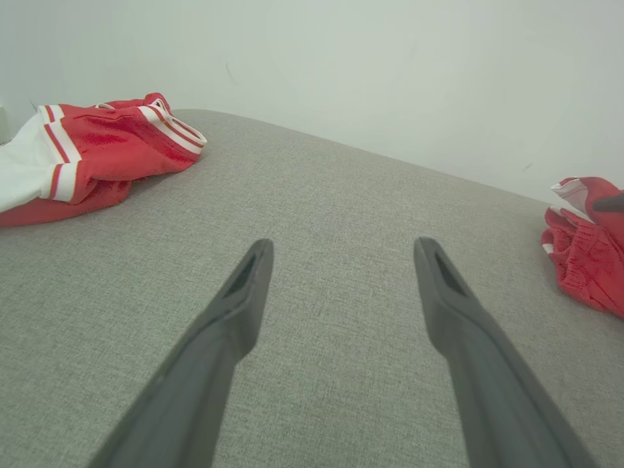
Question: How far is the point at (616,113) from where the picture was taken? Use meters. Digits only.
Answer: 0.541

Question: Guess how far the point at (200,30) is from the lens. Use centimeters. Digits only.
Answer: 65.2

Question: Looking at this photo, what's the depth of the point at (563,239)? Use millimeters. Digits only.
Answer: 312

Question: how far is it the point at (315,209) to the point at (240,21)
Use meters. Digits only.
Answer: 0.473

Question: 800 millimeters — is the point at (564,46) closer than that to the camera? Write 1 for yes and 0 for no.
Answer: 1

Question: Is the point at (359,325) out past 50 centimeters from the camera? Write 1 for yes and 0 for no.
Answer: 0

